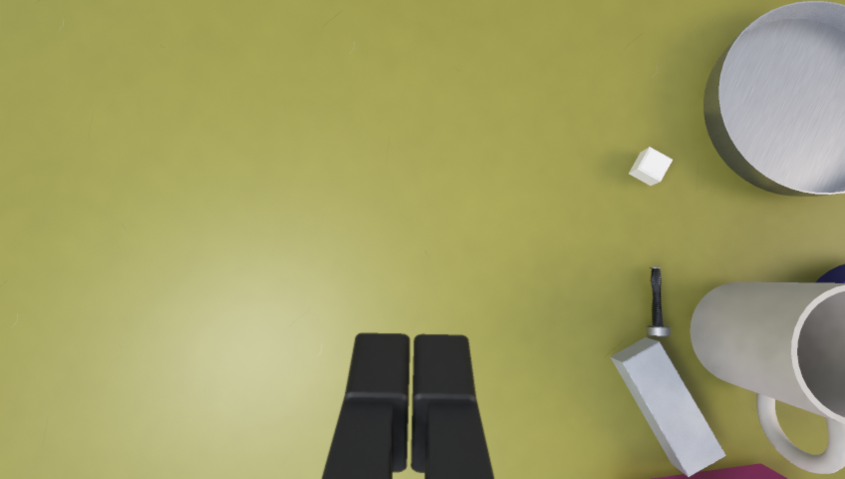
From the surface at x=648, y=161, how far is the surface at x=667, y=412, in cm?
17.1 cm
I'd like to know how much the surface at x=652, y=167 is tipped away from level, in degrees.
1 deg
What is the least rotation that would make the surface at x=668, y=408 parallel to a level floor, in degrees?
0 deg
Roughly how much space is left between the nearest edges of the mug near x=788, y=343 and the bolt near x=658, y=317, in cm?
1.8 cm
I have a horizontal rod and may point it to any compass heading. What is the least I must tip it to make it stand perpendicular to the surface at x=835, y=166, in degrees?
90 deg
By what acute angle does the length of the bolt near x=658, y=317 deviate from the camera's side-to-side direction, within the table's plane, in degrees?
89 deg
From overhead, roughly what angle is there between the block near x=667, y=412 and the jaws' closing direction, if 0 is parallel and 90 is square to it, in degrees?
60 deg
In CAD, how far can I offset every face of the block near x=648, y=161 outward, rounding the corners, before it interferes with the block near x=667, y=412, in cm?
11.0 cm
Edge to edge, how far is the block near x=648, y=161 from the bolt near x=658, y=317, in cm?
6.0 cm
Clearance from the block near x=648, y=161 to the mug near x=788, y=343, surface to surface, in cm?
8.7 cm
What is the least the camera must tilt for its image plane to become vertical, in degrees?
85 deg
